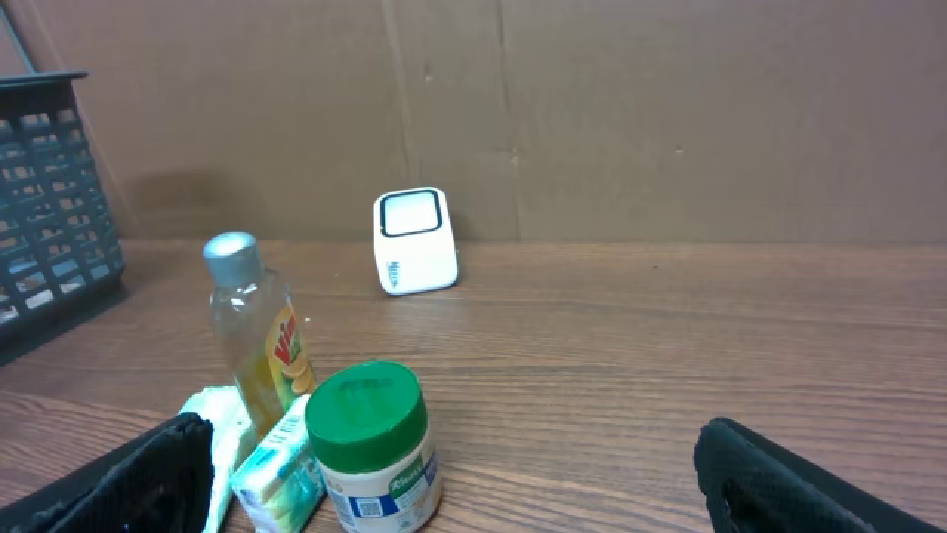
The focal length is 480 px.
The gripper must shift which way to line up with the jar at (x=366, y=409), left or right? left
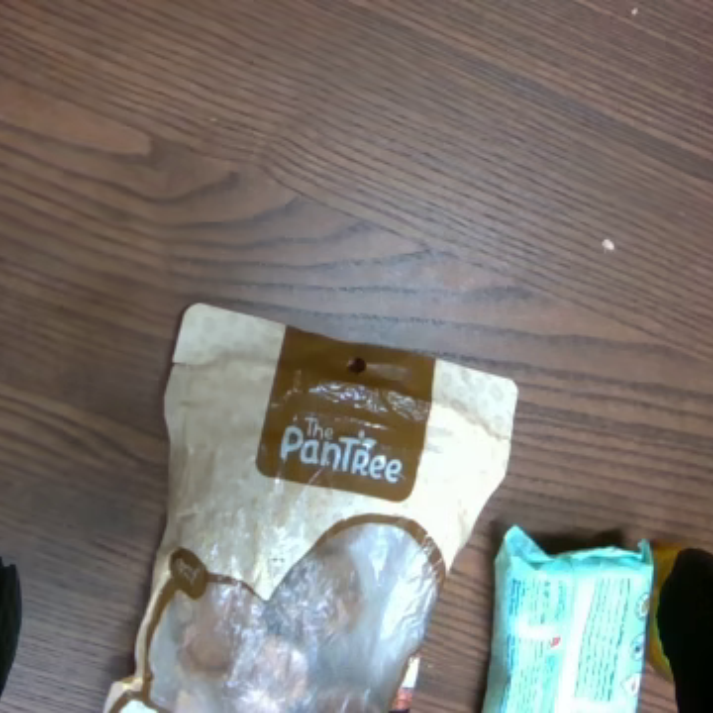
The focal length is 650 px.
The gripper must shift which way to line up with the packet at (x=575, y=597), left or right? right
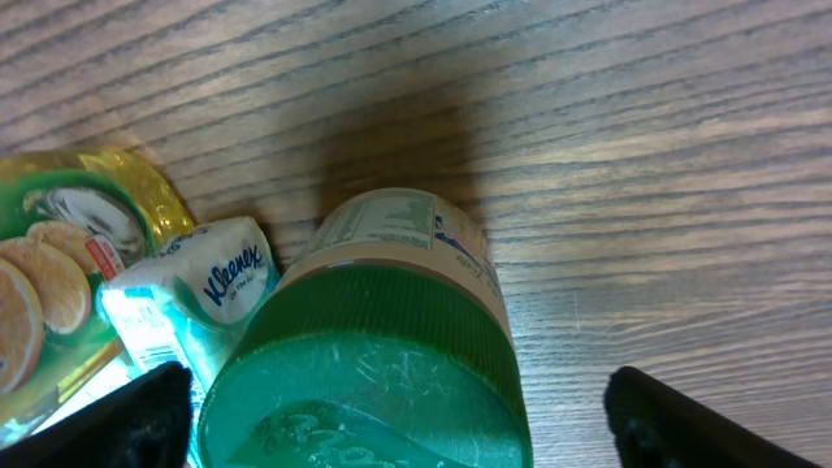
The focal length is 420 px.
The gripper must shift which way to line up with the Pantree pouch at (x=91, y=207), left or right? left
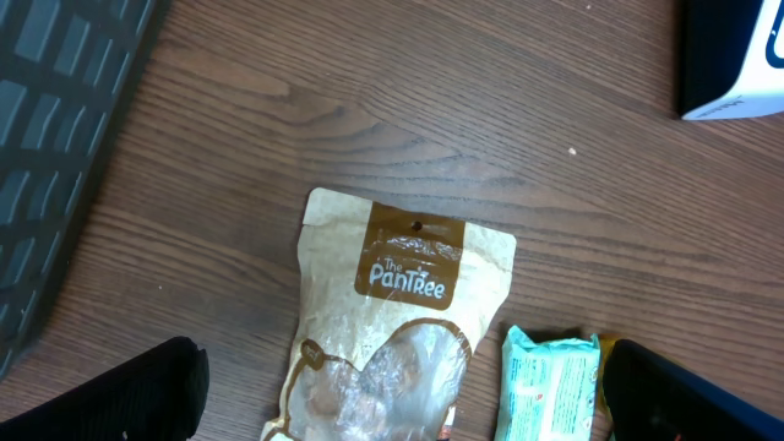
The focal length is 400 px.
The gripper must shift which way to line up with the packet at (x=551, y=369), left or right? right
